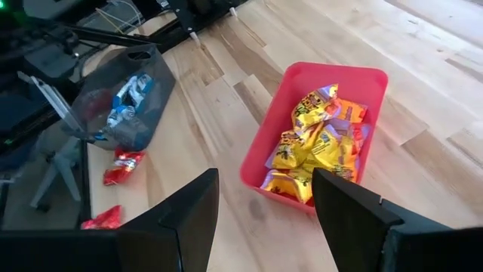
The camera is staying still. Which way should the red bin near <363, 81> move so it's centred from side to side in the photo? left
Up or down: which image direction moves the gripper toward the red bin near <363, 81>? up
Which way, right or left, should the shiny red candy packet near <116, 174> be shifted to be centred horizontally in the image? right
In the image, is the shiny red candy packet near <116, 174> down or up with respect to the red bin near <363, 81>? down
